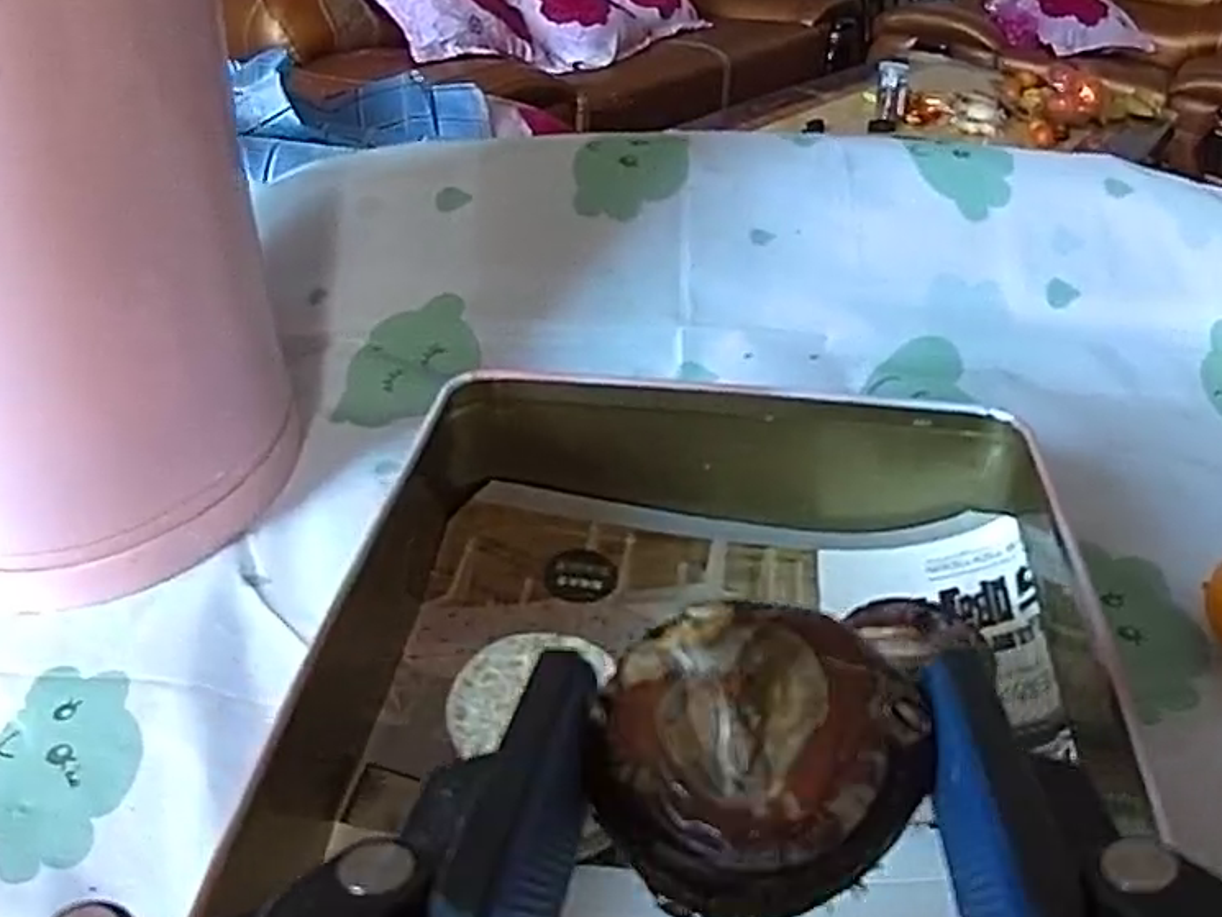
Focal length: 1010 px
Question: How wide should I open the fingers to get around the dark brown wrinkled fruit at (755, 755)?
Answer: Something like 1.4 inches.

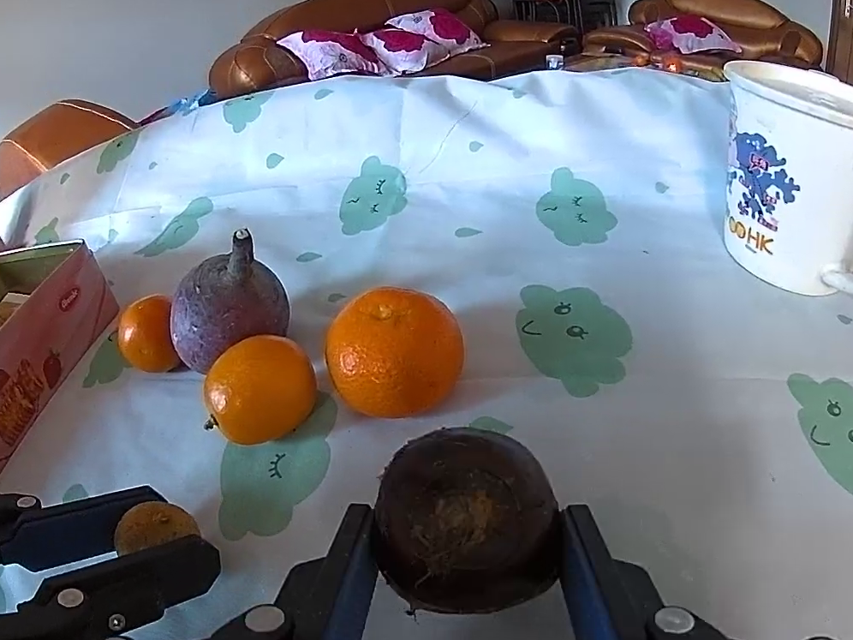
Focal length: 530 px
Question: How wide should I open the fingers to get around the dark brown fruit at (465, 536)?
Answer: Something like 1.5 inches.

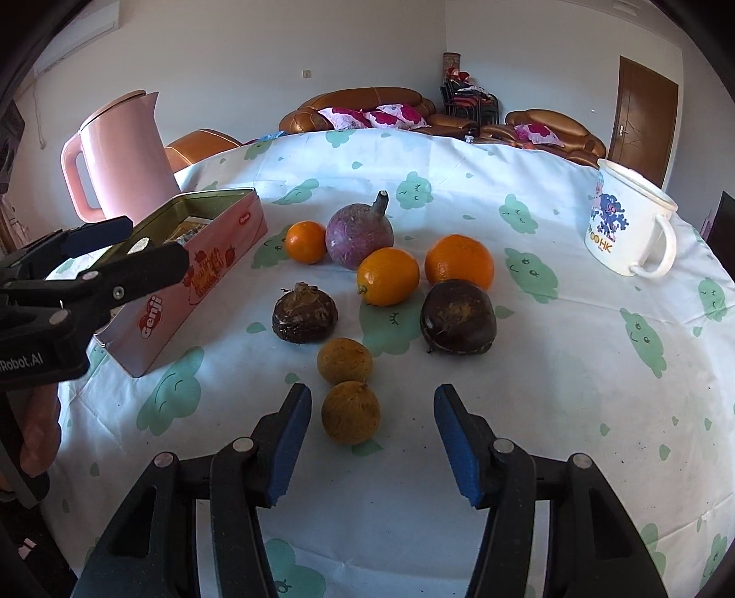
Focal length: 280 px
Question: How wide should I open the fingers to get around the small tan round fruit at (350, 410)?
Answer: Something like 1.0 inches.

